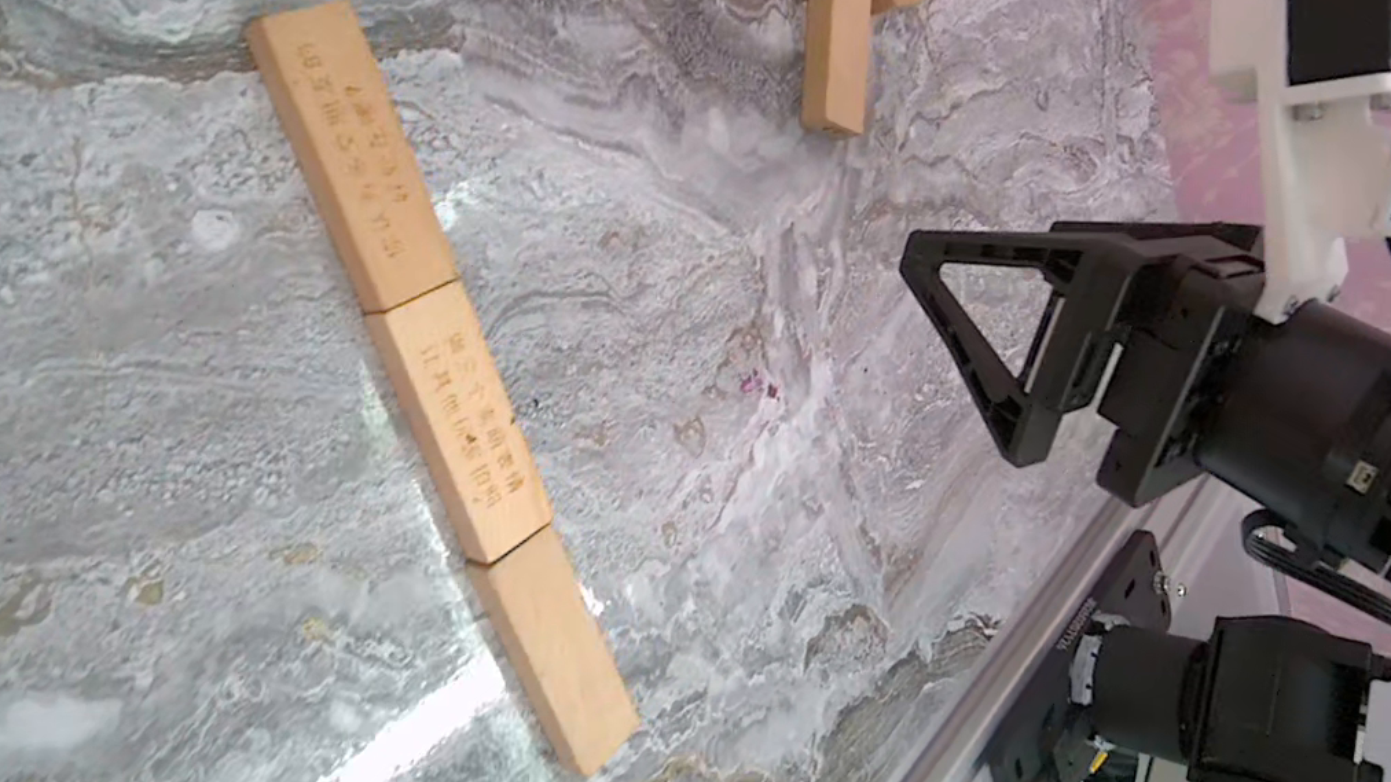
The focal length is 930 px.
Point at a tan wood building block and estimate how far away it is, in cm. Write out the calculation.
Pixel: (529, 590)
Edges: (512, 551), (607, 759)
Size in the image = sqrt((607 - 512)^2 + (759 - 551)^2) = 229 px
Physical size: about 7.3 cm
Depth = focal length * physical size / size in the image = 930 * 7.3 / 229 = 29.6 cm
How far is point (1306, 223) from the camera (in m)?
0.259
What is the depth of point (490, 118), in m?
0.288
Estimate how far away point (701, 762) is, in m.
0.344
